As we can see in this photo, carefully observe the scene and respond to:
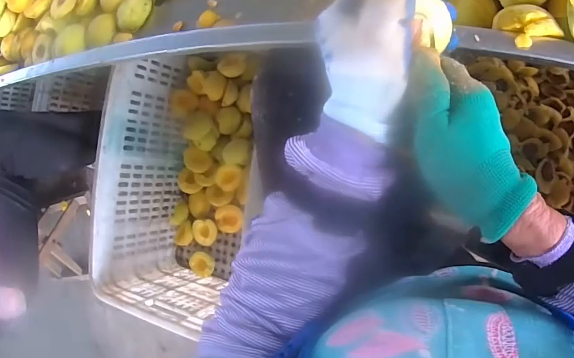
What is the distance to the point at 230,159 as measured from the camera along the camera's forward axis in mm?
837

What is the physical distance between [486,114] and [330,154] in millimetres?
102

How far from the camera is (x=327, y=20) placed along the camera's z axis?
0.247 meters

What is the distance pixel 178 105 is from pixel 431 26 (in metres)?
0.665

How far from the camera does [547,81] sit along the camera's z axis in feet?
1.698

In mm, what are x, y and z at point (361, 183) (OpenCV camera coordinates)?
(48, 3, 263)

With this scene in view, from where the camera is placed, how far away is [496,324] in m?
0.214

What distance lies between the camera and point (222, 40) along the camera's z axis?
0.437 meters

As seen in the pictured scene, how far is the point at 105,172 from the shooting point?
29.00 inches

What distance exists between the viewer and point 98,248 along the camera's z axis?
72.9 cm

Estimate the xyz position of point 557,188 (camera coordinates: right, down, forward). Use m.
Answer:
(0.355, 0.005, 0.461)

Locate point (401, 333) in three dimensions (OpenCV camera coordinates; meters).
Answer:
(0.065, 0.090, 0.221)

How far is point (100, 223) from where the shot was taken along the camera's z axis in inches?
28.78

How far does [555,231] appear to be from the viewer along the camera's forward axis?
206 millimetres
